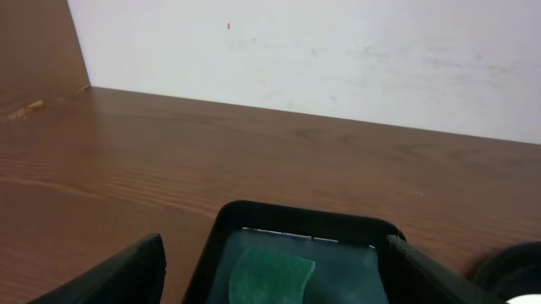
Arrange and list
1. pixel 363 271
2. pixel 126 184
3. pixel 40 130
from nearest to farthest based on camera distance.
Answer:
pixel 363 271 → pixel 126 184 → pixel 40 130

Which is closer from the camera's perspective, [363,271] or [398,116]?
[363,271]

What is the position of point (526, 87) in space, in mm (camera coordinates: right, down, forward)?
(479, -123, 513)

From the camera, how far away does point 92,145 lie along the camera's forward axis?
43.9cm

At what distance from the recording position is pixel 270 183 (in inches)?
15.28

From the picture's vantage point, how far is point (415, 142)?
52.6cm

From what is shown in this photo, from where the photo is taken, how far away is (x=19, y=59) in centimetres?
48.4

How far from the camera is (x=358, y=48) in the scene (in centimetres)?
51.2

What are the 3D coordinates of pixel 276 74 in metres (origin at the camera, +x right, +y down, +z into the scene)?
(0.009, -0.158, 0.557)

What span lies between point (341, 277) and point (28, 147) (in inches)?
19.31

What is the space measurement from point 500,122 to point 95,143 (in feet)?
2.49

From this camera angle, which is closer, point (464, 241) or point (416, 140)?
point (464, 241)

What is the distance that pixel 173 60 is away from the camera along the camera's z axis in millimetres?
572

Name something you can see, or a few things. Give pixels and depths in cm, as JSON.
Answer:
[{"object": "plain white wall", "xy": [339, 51], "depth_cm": 51.8}]

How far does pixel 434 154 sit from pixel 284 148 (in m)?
0.27

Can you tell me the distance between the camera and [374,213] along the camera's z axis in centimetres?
35.0

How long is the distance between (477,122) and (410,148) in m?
0.18

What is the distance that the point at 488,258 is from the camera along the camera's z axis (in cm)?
30.2
